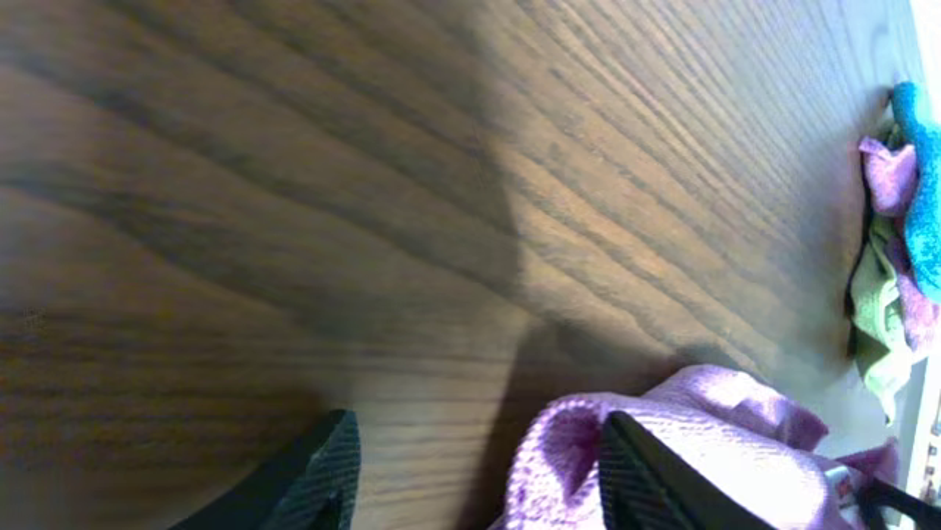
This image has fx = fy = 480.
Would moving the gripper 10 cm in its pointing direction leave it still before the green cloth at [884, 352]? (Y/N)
Y.
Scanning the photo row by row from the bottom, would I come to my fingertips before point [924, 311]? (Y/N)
Y.
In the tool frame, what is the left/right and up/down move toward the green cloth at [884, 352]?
Move the gripper 33.1 cm to the right and 15.8 cm down.
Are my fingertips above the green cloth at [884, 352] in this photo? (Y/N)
N.
